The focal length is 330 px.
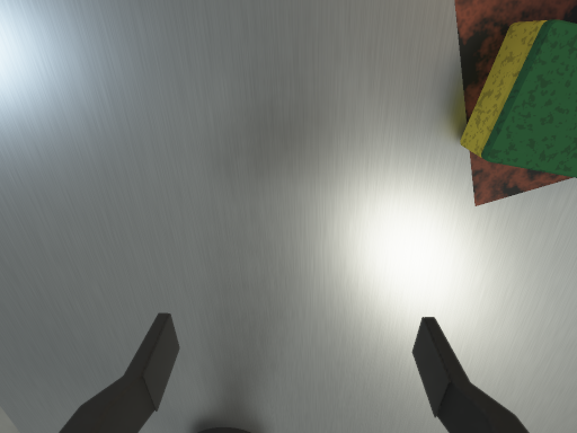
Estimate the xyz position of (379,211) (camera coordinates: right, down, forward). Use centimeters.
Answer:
(6.1, -0.3, 22.0)

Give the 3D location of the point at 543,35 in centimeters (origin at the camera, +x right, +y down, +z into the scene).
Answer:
(11.2, -8.0, 14.5)

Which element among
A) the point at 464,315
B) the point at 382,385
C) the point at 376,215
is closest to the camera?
the point at 376,215

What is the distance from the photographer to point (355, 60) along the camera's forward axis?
17.7 centimetres

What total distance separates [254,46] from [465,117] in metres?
0.13

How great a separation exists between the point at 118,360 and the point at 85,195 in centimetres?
16.0

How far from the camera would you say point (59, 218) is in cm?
22.2

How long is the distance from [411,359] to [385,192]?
16.7 cm

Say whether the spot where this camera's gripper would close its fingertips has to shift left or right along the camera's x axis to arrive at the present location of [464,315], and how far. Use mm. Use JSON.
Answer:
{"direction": "right", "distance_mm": 139}

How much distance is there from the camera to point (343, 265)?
24.2 centimetres

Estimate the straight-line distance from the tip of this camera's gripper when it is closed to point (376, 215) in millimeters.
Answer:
115

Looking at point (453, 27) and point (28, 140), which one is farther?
point (28, 140)

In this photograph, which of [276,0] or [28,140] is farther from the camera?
[28,140]

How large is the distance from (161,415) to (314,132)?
315 mm

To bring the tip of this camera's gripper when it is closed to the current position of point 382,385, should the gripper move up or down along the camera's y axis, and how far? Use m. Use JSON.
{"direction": "down", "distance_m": 0.109}

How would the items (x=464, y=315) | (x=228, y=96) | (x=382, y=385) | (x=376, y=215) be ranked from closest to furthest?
1. (x=228, y=96)
2. (x=376, y=215)
3. (x=464, y=315)
4. (x=382, y=385)

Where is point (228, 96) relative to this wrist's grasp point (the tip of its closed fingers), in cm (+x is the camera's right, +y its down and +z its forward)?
(-3.7, -11.5, 5.2)

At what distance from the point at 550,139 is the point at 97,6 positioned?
0.778 ft

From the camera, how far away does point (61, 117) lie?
19.1cm

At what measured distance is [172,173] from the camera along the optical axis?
0.680 feet

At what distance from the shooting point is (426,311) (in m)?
0.26

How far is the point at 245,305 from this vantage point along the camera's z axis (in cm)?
25.9

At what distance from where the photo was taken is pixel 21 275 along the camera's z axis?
24.5cm

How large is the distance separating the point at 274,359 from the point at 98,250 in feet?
0.55

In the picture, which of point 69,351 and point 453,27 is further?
point 69,351

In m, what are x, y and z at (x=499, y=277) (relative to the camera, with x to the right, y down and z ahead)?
(0.159, 0.046, 0.247)

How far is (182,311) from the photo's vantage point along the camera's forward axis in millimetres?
263
